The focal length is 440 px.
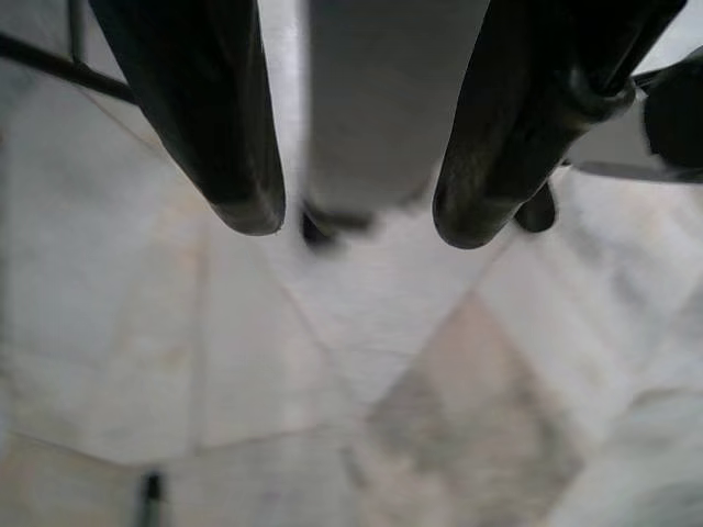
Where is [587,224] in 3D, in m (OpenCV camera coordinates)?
(0.345, -0.068, 0.632)

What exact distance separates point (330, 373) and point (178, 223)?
0.283 meters

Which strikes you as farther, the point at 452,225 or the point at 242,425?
the point at 242,425

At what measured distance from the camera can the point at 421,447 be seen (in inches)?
23.63

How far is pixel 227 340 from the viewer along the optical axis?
22.65 inches

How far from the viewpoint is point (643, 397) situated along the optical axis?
64.3 cm

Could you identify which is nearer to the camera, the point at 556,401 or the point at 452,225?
the point at 452,225

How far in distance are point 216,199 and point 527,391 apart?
636 millimetres

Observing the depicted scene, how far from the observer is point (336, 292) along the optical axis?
591 millimetres

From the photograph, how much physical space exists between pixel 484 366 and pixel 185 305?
1.368 feet

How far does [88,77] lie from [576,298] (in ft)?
2.165

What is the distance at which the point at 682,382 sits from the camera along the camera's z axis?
651 mm

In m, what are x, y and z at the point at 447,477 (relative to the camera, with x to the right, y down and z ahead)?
(0.135, 0.287, 0.604)

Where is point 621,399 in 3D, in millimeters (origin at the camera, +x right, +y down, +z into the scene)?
(400, 189, 638)

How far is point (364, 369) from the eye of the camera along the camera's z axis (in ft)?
1.945

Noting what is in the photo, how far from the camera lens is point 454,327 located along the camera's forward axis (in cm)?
60.8

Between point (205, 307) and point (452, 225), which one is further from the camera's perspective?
point (205, 307)

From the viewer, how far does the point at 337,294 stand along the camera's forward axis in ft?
1.939

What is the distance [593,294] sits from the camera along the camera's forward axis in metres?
0.632

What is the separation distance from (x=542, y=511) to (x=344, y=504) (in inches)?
11.36

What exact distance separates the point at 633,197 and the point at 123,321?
73.8 centimetres
